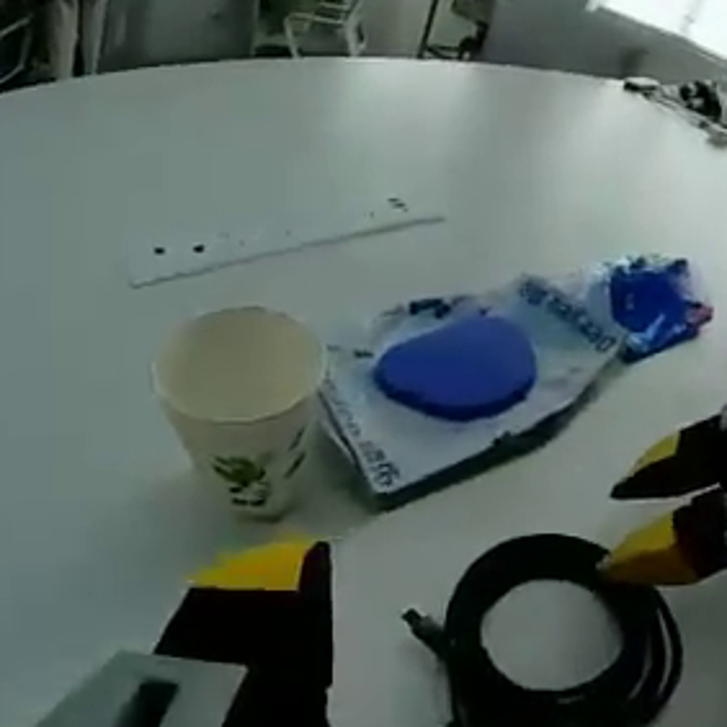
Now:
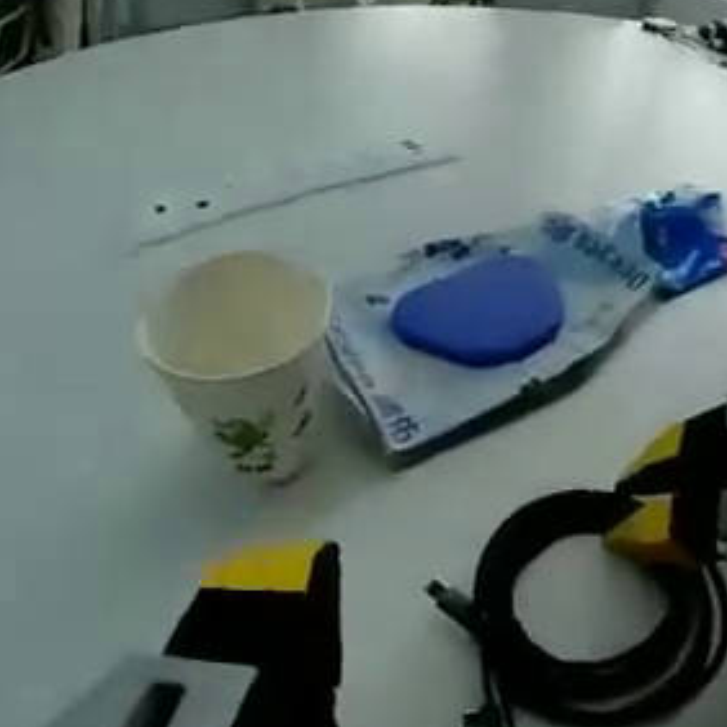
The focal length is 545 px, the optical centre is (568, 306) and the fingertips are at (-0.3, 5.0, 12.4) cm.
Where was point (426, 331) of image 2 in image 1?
[408, 384]
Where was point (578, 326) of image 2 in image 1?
[549, 385]
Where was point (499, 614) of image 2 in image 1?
[467, 643]
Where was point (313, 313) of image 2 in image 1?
[309, 366]
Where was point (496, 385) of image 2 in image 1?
[471, 437]
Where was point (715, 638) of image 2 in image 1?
[665, 673]
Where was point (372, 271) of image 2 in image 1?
[359, 326]
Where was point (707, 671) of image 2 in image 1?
[657, 704]
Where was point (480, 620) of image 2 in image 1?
[450, 646]
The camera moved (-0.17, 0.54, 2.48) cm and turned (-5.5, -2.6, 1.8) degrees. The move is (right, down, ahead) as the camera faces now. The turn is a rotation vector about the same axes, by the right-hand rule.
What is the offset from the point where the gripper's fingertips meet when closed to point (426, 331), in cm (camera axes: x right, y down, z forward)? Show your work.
In image 1: (408, 384)
Lens distortion: too large to triangulate
Depth by eye: about 28.1 cm
Right of the camera: about -7.5 cm
Down from the camera: about 1.3 cm
Offset = (right, down, depth) - fingertips = (-7.5, 1.3, 28.1) - (-0.3, 5.0, 12.4) = (-7.2, -3.7, 15.7) cm
Would closing now pinch that exact spot? no
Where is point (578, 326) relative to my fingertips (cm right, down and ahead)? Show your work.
In image 1: (549, 385)
Lens distortion: small
With the camera's turn undone = (549, 385) rotated by (5.5, 2.6, -1.8) degrees = (575, 332)
Shift in y = 332 - 326 = 6 px, too small to triangulate
Depth by eye: about 31.8 cm
Right of the camera = (x - centre x) * depth / focal length = (578 - 568) * 31.8 / 545 = 0.6 cm
Down from the camera = (y - centre y) * depth / focal length = (326 - 306) * 31.8 / 545 = 1.2 cm
Offset = (right, down, depth) - fingertips = (0.6, 1.2, 31.8) - (-0.3, 5.0, 12.4) = (0.9, -3.8, 19.4) cm
Would closing now pinch that exact spot? no
